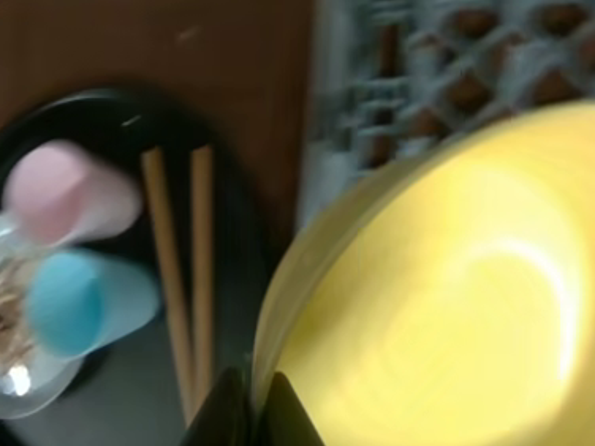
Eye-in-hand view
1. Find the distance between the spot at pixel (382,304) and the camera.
I'd estimate 12.9 cm.
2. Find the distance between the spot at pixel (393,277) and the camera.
I'd estimate 12.8 cm.
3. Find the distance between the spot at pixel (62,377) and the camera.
I'd estimate 45.5 cm.
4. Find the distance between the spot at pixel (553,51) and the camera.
I'd estimate 35.5 cm.
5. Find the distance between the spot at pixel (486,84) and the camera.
I'd estimate 36.3 cm.
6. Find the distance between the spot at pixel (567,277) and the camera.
I'd estimate 13.6 cm.
